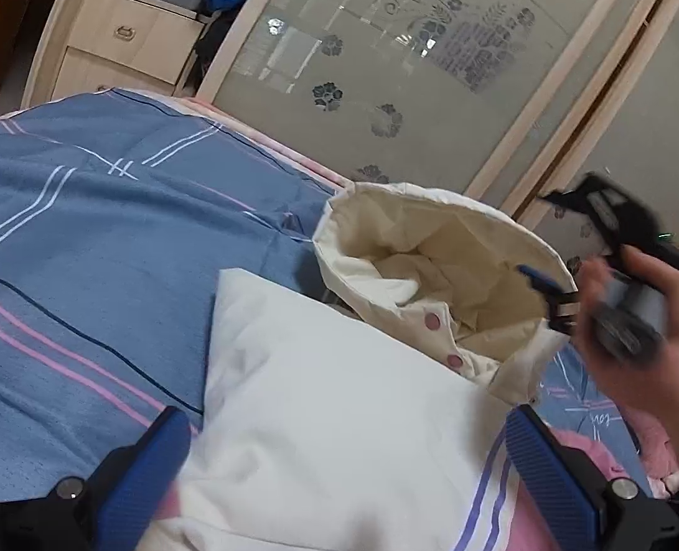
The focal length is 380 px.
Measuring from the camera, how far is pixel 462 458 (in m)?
0.235

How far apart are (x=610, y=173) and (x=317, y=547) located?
4.503 feet

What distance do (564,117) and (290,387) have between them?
3.925 ft

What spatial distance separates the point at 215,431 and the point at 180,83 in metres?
1.054

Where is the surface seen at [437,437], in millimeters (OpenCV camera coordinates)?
(65, 107, 232)

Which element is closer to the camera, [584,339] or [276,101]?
[584,339]

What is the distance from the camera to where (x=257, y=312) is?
25.2cm

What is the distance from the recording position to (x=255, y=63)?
0.872 m

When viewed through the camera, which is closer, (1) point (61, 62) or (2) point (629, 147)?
(1) point (61, 62)

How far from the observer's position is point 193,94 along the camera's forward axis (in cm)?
94.8

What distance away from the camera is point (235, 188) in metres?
0.520

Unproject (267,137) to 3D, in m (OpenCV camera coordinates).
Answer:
(-0.180, -0.348, 0.910)

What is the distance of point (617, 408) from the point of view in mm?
675

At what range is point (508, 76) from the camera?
89.8 centimetres

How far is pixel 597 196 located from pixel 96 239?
436mm

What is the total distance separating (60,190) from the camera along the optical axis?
29.1 cm

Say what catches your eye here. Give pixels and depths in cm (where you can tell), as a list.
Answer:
- white padded jacket (347, 439): 19.6 cm
- blue sheet (11, 252)

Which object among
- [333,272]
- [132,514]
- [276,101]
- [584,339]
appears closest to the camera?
[132,514]
